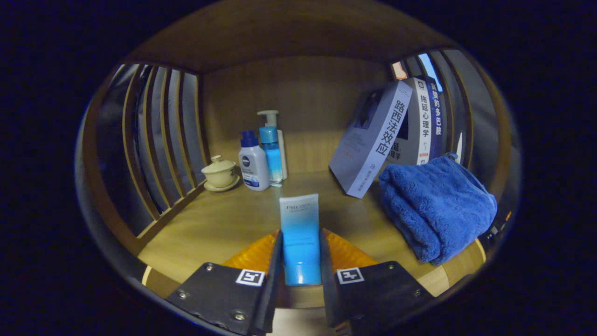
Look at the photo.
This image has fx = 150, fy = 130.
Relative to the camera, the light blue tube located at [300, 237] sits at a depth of 4.8 inches.
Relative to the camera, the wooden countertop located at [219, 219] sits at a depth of 8.4 inches.
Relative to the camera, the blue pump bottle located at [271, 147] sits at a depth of 11.6 inches.
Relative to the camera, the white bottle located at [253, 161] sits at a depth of 11.0 inches.
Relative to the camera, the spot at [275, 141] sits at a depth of 11.6 inches.
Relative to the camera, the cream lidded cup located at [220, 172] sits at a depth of 11.2 inches.
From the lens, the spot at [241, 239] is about 6.8 inches away.
